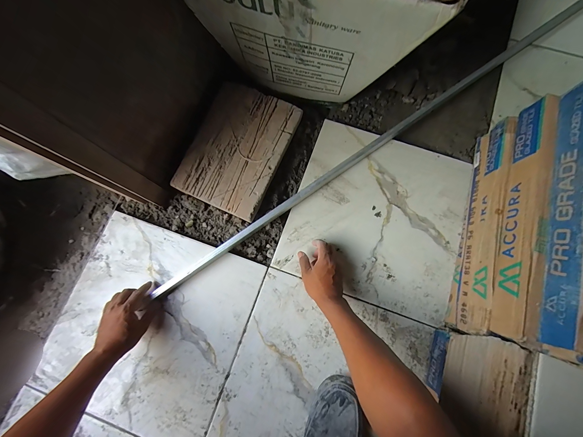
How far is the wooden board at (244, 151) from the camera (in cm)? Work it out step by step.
Edges: (262, 92), (209, 204)
Real span ≈ 28.7 cm
Apparent span = √((262 − 209)² + (204 − 92)²) = 124 px
Focal length ≈ 250 px
Depth = focal length × real span / apparent span = 250 × 28.7 / 124 = 57.9 cm
